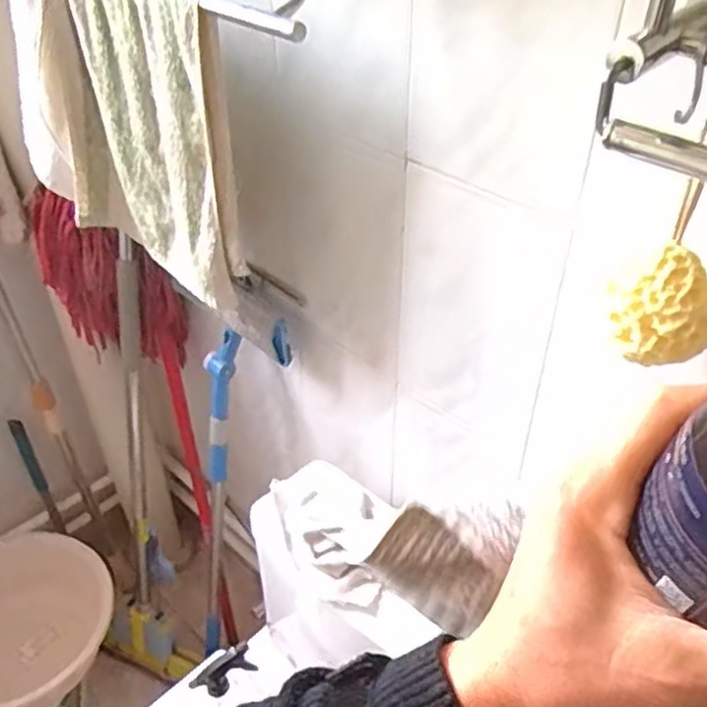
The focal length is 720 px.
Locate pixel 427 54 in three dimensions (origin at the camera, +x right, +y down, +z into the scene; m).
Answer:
(0.067, -0.270, 0.671)

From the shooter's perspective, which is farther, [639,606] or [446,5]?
[446,5]

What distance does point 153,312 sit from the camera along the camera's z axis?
126.6 cm

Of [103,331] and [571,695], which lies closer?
[571,695]

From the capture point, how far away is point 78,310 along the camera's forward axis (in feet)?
3.991

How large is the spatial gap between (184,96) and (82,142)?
0.255m

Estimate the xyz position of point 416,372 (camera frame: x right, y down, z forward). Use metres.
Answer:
(0.080, 0.025, 0.925)

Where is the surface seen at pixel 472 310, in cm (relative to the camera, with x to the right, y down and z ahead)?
(13.2, -4.7, 80.1)

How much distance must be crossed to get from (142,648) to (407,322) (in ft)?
3.500

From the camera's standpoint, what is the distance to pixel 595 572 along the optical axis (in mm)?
226

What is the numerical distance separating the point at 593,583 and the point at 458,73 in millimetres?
538

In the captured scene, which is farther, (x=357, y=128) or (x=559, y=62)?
(x=357, y=128)

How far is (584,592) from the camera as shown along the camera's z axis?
0.226 meters

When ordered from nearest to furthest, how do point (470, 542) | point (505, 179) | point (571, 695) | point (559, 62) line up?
point (571, 695)
point (470, 542)
point (559, 62)
point (505, 179)

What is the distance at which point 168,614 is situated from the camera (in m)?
1.528

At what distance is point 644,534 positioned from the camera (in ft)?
0.731

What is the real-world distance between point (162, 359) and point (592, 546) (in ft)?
3.898

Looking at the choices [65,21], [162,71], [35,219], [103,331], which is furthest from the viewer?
[103,331]

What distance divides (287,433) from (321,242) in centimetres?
47.1

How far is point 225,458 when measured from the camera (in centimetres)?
129.1

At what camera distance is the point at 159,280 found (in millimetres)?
1240

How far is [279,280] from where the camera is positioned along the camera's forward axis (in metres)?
1.061

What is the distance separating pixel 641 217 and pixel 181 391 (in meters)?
0.981
